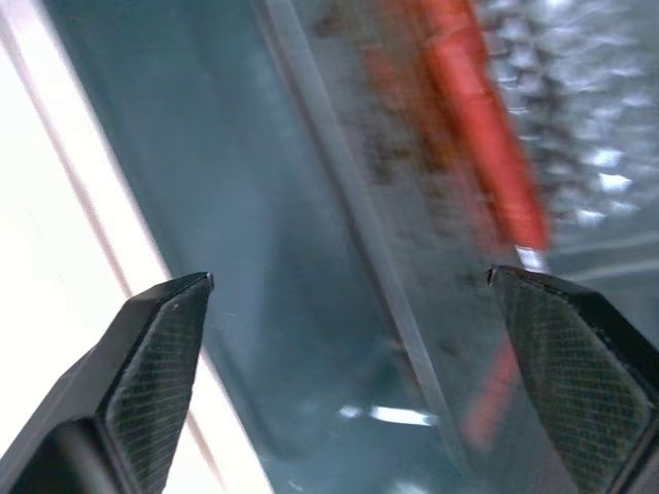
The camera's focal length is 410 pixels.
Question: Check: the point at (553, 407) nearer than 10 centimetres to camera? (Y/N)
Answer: Y

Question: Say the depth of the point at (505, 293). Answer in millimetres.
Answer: approximately 97 millimetres

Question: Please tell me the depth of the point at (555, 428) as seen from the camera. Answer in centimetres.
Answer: approximately 7.5 centimetres

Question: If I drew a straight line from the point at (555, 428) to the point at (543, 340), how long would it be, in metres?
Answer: approximately 0.016 metres

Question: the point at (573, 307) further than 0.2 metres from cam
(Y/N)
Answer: N

